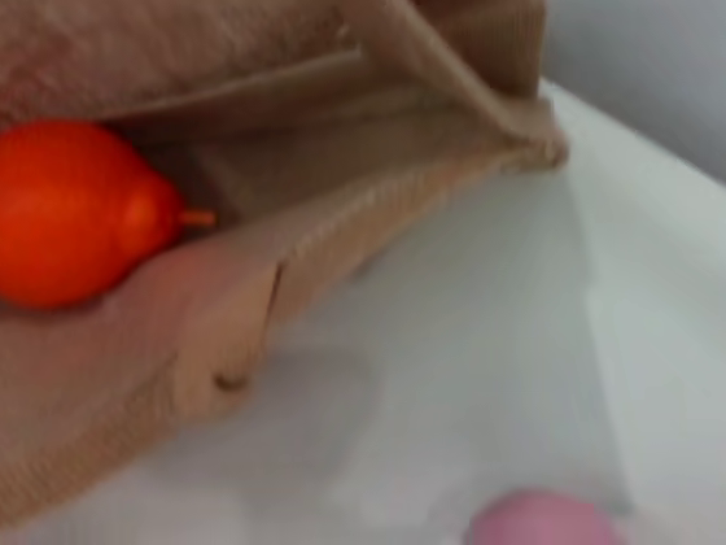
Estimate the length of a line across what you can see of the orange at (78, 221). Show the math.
Actual span ≈ 7.3 cm
Edges: (18, 127), (117, 282)
Span in the image = √((117 - 18)² + (282 - 127)²) = 184 px
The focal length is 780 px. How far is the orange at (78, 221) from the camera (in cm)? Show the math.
Distance from the camera = focal length · actual span / span in the image = 780 · 7.3 / 184 = 30.9 cm
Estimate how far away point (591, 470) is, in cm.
28.7
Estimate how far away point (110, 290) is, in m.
0.320
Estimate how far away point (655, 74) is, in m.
0.400
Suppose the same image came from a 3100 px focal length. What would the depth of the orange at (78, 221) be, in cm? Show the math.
Distance from the camera = focal length · actual span / span in the image = 3100 · 7.3 / 184 = 123.0 cm
